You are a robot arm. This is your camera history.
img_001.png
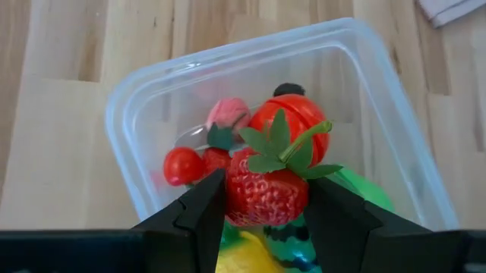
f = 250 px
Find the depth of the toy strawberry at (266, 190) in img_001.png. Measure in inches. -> roughly 3.4 inches
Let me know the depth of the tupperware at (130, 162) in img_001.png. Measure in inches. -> roughly 6.5 inches
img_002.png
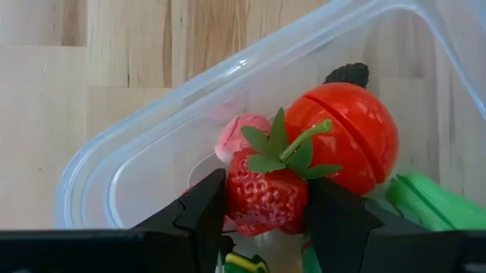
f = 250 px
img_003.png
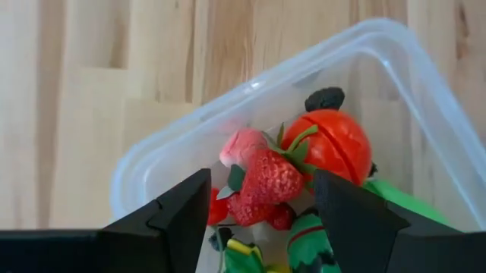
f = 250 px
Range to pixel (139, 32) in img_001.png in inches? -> roughly 7.1 inches
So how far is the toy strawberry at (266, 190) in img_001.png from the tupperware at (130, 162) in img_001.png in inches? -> roughly 4.5 inches
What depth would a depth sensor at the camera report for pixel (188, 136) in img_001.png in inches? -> roughly 7.1 inches
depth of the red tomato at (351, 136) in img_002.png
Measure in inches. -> roughly 4.0 inches
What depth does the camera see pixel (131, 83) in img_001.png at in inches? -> roughly 6.8 inches
